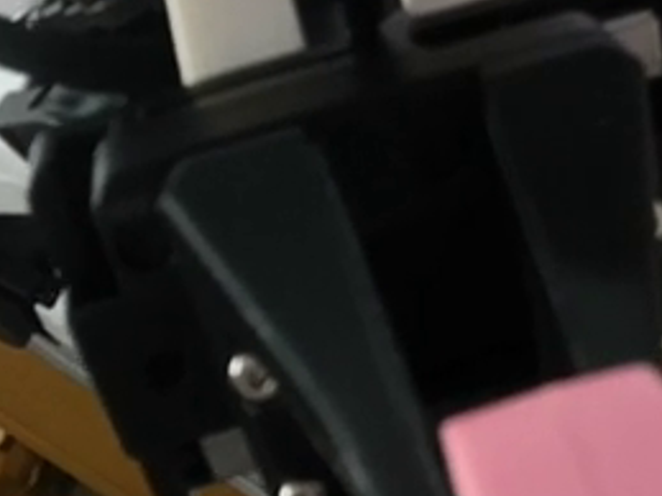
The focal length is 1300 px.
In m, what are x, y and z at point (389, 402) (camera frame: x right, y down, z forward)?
(0.006, 0.016, 0.132)

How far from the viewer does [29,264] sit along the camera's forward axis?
0.524m

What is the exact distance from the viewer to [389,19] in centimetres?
18.8

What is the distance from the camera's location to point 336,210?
151 millimetres

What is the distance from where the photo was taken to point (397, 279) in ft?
0.577

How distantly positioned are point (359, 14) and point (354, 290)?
55 millimetres

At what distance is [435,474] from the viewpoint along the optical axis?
0.126 meters

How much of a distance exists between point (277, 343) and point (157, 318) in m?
0.043

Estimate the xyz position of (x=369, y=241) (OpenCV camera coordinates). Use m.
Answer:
(0.005, -0.001, 0.173)

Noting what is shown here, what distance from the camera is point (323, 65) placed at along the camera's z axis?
0.179 metres

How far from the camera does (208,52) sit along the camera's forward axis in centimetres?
18.4

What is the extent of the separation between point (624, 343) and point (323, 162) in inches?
1.72

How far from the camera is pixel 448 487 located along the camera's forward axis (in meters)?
0.126

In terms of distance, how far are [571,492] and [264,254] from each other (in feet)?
0.232

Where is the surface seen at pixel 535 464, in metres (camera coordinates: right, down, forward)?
(0.014, 0.015, 0.086)

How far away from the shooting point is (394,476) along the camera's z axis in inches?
4.97
